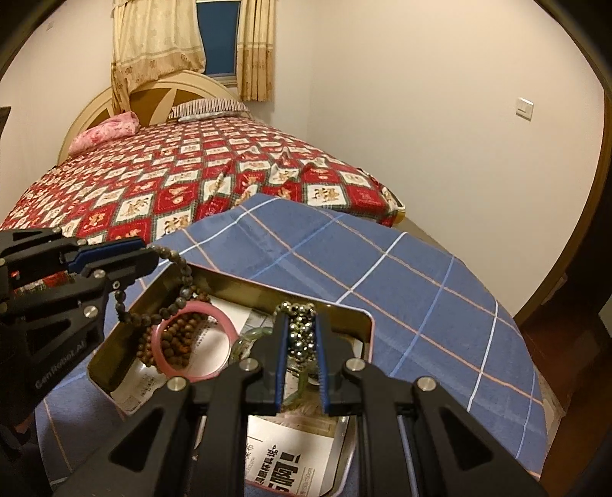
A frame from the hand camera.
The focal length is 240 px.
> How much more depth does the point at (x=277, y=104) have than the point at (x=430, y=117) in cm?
98.3
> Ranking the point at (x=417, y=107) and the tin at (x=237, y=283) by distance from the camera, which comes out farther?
point at (x=417, y=107)
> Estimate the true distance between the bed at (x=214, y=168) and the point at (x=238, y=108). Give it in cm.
144.7
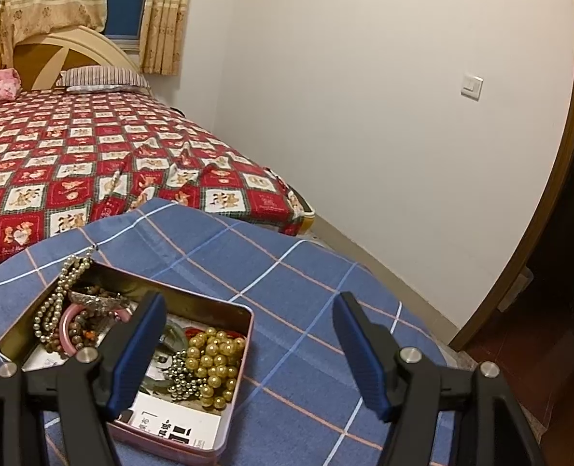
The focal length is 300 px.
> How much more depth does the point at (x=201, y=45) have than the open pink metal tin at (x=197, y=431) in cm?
186.3
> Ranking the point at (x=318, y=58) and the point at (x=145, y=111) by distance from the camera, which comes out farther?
point at (x=318, y=58)
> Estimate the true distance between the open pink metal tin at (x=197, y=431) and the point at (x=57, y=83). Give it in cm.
209.4
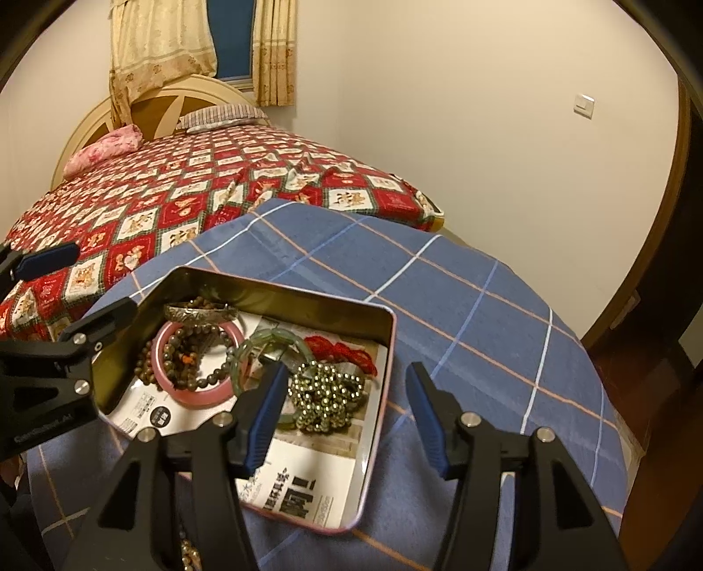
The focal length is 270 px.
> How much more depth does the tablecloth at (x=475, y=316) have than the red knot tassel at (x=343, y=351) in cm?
6.6
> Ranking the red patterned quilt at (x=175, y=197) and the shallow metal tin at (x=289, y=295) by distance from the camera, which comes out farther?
red patterned quilt
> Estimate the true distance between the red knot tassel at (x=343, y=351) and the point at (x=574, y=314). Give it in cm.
129.2
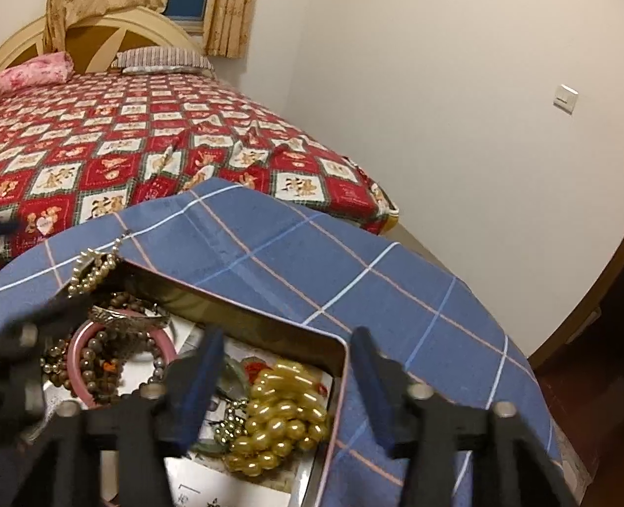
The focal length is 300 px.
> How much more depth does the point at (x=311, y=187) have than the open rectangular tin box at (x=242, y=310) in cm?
28.9
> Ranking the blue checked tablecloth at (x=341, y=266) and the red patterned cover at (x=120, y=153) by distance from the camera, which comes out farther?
red patterned cover
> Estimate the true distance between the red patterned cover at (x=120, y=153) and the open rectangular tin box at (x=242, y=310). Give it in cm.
39.6
